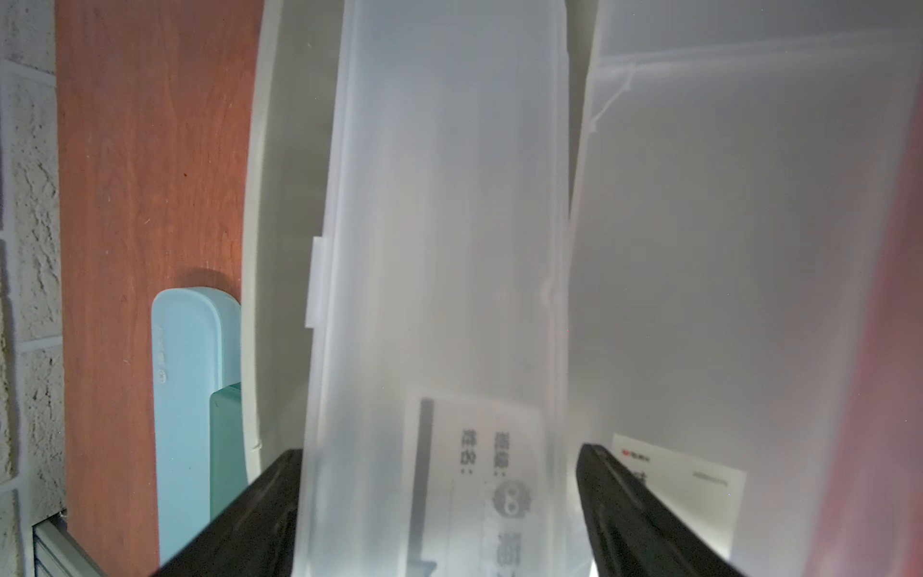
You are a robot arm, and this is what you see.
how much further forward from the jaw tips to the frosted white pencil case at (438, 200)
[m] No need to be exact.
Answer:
Approximately 0.03 metres.
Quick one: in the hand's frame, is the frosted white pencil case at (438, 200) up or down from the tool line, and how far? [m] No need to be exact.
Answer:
Up 0.07 metres.
